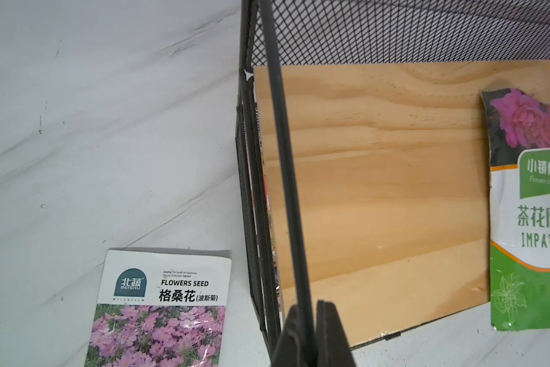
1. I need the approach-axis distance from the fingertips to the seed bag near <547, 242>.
Around 0.078 m
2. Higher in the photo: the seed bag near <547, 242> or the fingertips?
The seed bag near <547, 242>
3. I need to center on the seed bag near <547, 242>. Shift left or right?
Right
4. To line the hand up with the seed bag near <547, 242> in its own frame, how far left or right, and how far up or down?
Right by 0.162 m, then down by 0.047 m
